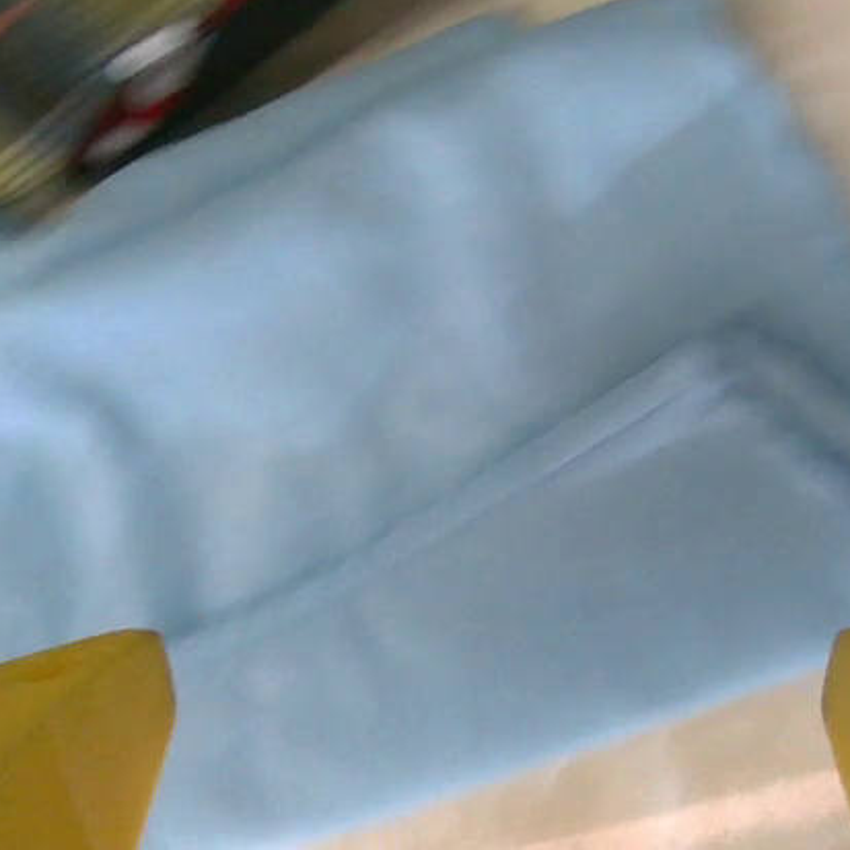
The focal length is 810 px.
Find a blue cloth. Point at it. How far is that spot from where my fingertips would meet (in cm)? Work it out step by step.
Where the fingertips would meet: pixel (499, 670), depth: about 9.3 cm
Blue cloth: pixel (468, 392), depth: about 23.9 cm
Ahead = object depth - fingertip depth = 23.9 - 9.3 = 14.6 cm
Right of the fingertips: about -0.8 cm
Down from the fingertips: about -2.7 cm
Straight-line distance = sqrt(ahead^2 + right^2 + down^2) = sqrt(14.6^2 + (-0.8)^2 + (-2.7)^2) = 14.9 cm
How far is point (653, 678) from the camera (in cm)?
21.7
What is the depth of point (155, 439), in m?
0.268
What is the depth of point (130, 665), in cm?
8.4
